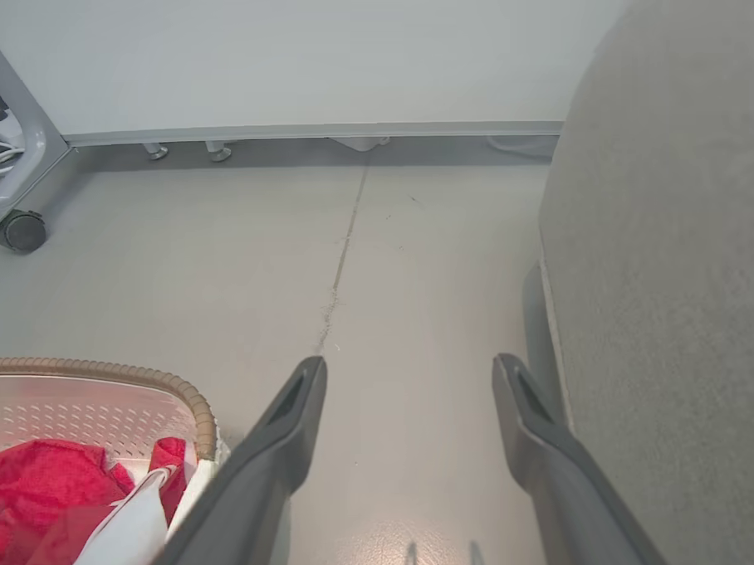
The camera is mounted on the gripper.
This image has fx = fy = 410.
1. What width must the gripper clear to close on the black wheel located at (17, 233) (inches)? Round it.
2 in
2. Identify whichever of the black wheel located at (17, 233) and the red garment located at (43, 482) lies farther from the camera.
the black wheel
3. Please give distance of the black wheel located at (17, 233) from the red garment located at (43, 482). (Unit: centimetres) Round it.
42 cm
